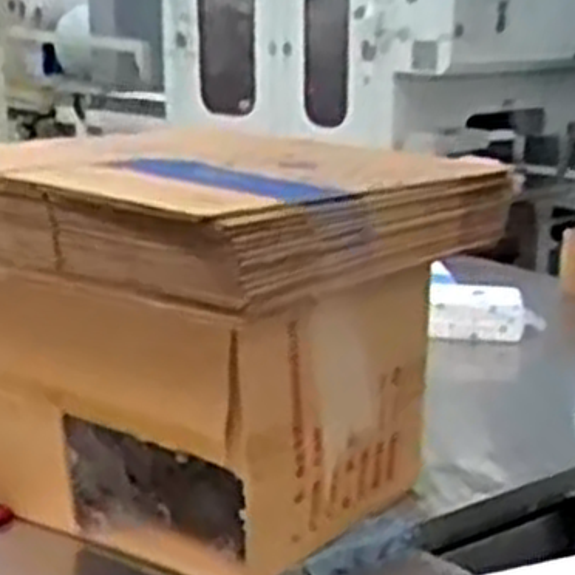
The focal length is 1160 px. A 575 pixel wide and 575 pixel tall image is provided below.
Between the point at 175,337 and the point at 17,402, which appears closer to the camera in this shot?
the point at 175,337

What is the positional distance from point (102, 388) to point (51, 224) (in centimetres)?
19.7

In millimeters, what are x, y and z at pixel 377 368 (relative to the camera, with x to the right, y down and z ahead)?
(116, 104, 1488)

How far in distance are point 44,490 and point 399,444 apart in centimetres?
47.7

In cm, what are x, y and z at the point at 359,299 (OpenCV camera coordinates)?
(8.3, 1.4, 136.0)

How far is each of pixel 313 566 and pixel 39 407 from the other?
390 mm

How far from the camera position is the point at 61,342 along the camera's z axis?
1.338 metres

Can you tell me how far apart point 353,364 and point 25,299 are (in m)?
0.393

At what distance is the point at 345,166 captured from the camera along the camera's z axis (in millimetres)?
1574

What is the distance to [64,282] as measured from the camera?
129.4cm

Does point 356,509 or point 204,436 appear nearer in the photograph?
point 204,436

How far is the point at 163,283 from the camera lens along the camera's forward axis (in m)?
1.214

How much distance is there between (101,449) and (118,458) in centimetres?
2.5

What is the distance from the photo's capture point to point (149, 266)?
121.4 centimetres

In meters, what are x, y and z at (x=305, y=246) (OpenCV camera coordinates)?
(0.018, -0.041, 1.218)

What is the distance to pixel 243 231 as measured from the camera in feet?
3.755

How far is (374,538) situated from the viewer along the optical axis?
1487 millimetres

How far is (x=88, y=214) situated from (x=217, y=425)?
0.263m

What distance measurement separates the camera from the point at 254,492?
1307 millimetres

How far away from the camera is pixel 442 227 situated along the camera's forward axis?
1453 millimetres

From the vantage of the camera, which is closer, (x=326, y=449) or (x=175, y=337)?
(x=175, y=337)
